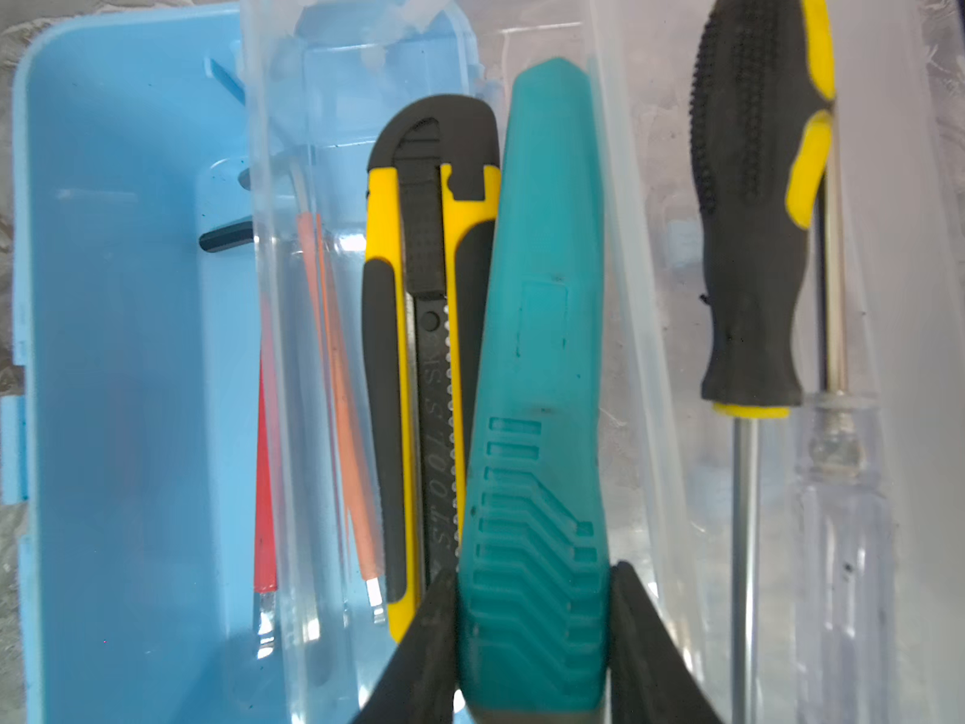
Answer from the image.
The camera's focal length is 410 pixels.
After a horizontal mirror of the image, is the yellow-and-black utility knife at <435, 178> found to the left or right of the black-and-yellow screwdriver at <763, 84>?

Right.

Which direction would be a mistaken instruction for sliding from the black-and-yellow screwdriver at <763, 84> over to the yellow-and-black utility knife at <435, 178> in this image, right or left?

Right.

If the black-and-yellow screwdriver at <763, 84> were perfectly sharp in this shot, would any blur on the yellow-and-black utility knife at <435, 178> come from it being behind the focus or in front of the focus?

Behind the focus.

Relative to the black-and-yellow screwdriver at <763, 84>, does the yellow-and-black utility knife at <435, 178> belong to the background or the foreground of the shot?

The background.

